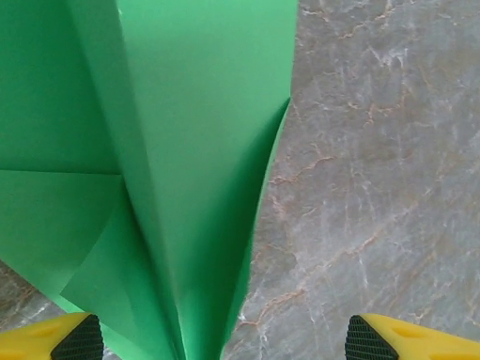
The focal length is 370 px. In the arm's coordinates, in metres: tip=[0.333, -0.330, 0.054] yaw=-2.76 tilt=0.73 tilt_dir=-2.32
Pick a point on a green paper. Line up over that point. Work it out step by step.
Green paper: at (105, 103)
Going straight down, the gripper lands at: (173, 297)
Gap right in the image ≈ -0.013 m
Gap up in the image ≈ 0.058 m
Image right, in the arm's axes = (cos(yaw), sin(yaw)) = (cos(-2.76), sin(-2.76)) = (-0.928, -0.372)
Image up, in the arm's axes = (-sin(yaw), cos(yaw)) = (0.372, -0.928)
Move = gap right × image right + gap up × image up = -0.013 × (-0.928, -0.372) + 0.058 × (0.372, -0.928) = (0.034, -0.049) m
Goal = tip + move = (0.333, -0.330) + (0.034, -0.049) = (0.367, -0.379) m
Distance to move = √(0.034² + (-0.049)²) = 0.060 m
Already lined up (within 0.02 m)? 0.060 ≥ 0.02, so no
